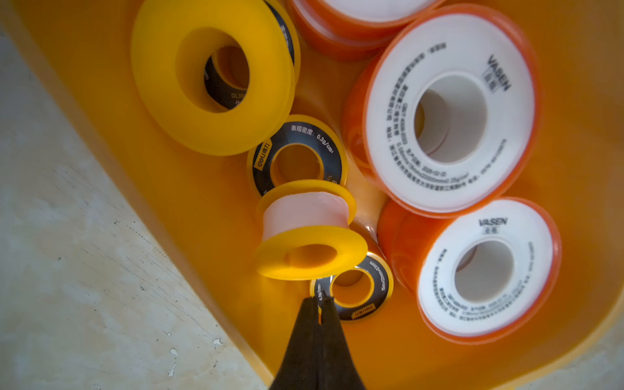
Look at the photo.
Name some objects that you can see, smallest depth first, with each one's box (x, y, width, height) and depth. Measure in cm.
1. orange white tape spool: [343, 5, 198, 213]; 7.4 cm
2. yellow tape spool: [131, 0, 164, 156]; 7.5 cm
3. orange white tape spool: [288, 0, 105, 61]; 8.9 cm
4. black yellow tape spool: [204, 0, 97, 109]; 10.1 cm
5. black yellow tape spool: [247, 115, 100, 80]; 11.0 cm
6. orange white tape spool: [379, 198, 183, 146]; 11.0 cm
7. black yellow tape spool: [310, 252, 84, 69]; 13.9 cm

